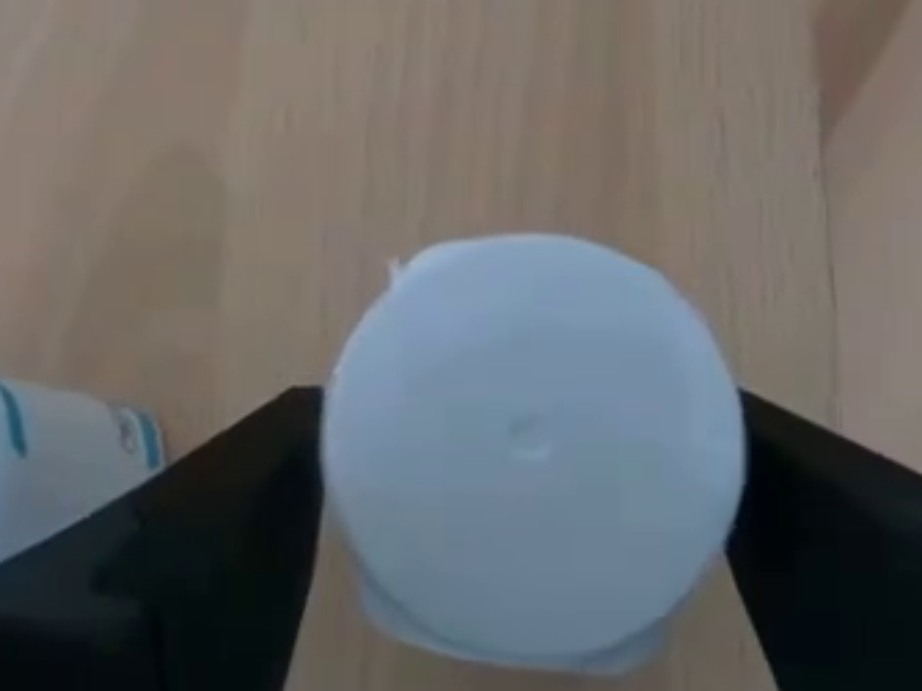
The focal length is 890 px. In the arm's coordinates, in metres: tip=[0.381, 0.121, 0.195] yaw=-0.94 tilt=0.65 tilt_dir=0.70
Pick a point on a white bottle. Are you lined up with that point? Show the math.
White bottle: pixel (535, 461)
Going straight down, the gripper lands at: (531, 438)
Offset right in the picture ~ -0.001 m
Offset up in the picture ~ -0.006 m
Picture right, in the arm's axes = (cos(yaw), sin(yaw)) = (cos(-0.94), sin(-0.94)) = (0.590, -0.808)
Picture up, in the arm's axes = (-sin(yaw), cos(yaw)) = (0.808, 0.590)
Move = offset right * picture right + offset up * picture up = -0.001 * (0.590, -0.808) + (-0.006) * (0.808, 0.590) = (-0.005, -0.003) m
Goal = tip + move = (0.381, 0.121) + (-0.005, -0.003) = (0.376, 0.118) m
Length of the move = sqrt((-0.005)**2 + (-0.003)**2) = 0.006 m
Lined up (within 0.02 m)? 0.006 < 0.02, so yes
